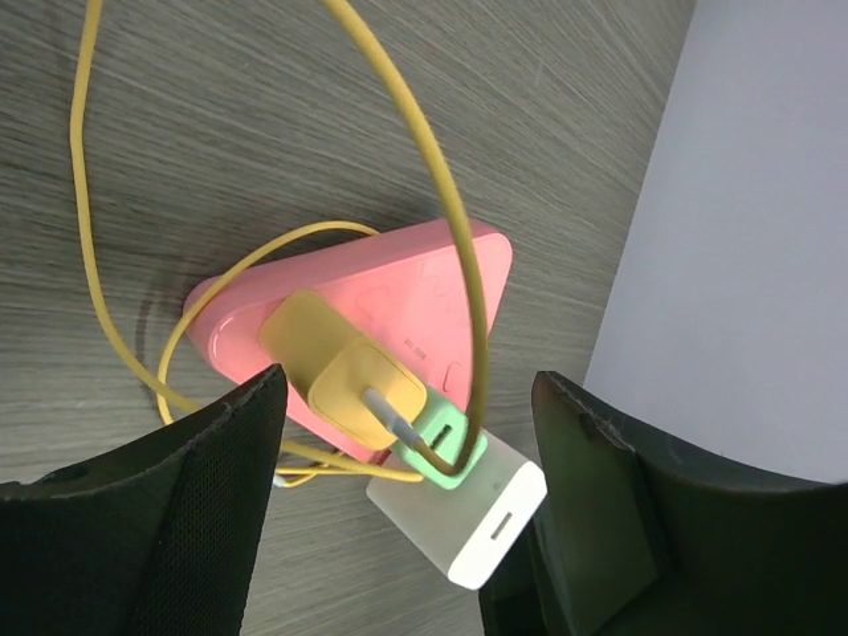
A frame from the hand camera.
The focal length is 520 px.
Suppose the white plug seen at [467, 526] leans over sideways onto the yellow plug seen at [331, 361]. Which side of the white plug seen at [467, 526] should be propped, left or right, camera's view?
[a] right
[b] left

[b]

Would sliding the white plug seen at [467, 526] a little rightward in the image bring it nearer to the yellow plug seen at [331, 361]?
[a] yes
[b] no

[b]

